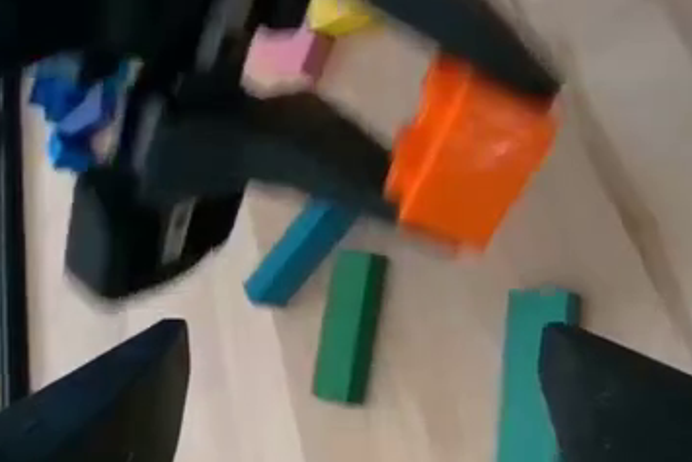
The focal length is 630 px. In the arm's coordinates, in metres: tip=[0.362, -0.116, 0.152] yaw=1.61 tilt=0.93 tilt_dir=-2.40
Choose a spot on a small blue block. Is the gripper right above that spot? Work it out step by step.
Small blue block: pixel (320, 225)
Going straight down, the gripper lands at: (636, 402)
Gap right in the image ≈ -0.130 m
Gap up in the image ≈ 0.094 m
Image right, in the arm's axes = (cos(yaw), sin(yaw)) = (cos(1.61), sin(1.61)) = (-0.039, 0.999)
Image up, in the arm's axes = (-sin(yaw), cos(yaw)) = (-0.999, -0.039)
Move = gap right × image right + gap up × image up = -0.130 × (-0.039, 0.999) + 0.094 × (-0.999, -0.039) = (-0.089, -0.134) m
Target = tip + move = (0.362, -0.116) + (-0.089, -0.134) = (0.273, -0.250) m
Distance to move = √((-0.089)² + (-0.134)²) = 0.161 m
Lined up (within 0.02 m)? 0.161 ≥ 0.02, so no
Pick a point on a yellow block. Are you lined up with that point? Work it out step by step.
Yellow block: pixel (338, 16)
Going straight down, the gripper lands at: (636, 402)
Gap right in the image ≈ -0.117 m
Gap up in the image ≈ 0.214 m
Image right, in the arm's axes = (cos(yaw), sin(yaw)) = (cos(1.61), sin(1.61)) = (-0.039, 0.999)
Image up, in the arm's axes = (-sin(yaw), cos(yaw)) = (-0.999, -0.039)
Move = gap right × image right + gap up × image up = -0.117 × (-0.039, 0.999) + 0.214 × (-0.999, -0.039) = (-0.209, -0.125) m
Target = tip + move = (0.362, -0.116) + (-0.209, -0.125) = (0.153, -0.241) m
Distance to move = √((-0.209)² + (-0.125)²) = 0.244 m
Lined up (within 0.02 m)? 0.244 ≥ 0.02, so no
